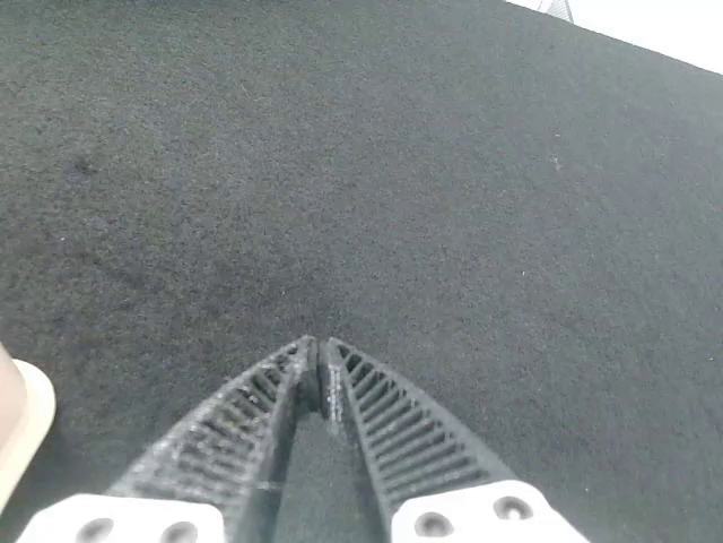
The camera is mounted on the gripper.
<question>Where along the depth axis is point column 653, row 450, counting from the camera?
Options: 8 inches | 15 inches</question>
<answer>8 inches</answer>
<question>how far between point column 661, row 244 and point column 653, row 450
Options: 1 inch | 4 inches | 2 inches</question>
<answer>4 inches</answer>
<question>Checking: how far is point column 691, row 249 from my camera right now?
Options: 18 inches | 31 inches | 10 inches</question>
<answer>10 inches</answer>
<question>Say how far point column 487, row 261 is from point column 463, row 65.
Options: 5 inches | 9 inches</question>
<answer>5 inches</answer>
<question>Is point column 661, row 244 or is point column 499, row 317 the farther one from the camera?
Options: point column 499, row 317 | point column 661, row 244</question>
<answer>point column 661, row 244</answer>
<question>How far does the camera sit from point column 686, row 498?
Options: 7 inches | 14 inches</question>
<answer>7 inches</answer>
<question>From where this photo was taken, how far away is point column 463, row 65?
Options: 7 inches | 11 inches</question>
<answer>11 inches</answer>
